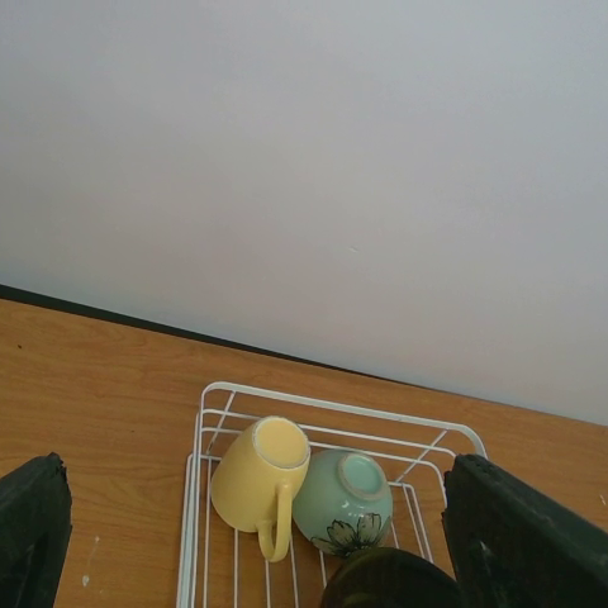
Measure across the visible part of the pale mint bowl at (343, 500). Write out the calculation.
Actual size: about 10.2 cm
Opposite edges: (326, 551), (364, 455)
Size in the image = sqrt((364 - 326)^2 + (551 - 455)^2) = 103 px
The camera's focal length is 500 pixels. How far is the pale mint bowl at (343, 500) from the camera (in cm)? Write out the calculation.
Depth = focal length * actual size / size in the image = 500 * 10.2 / 103 = 49.5 cm
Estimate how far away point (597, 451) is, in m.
0.747
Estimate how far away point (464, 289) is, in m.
0.587
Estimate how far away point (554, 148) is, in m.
0.450
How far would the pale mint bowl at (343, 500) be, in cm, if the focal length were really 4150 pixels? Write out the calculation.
Depth = focal length * actual size / size in the image = 4150 * 10.2 / 103 = 411.0 cm
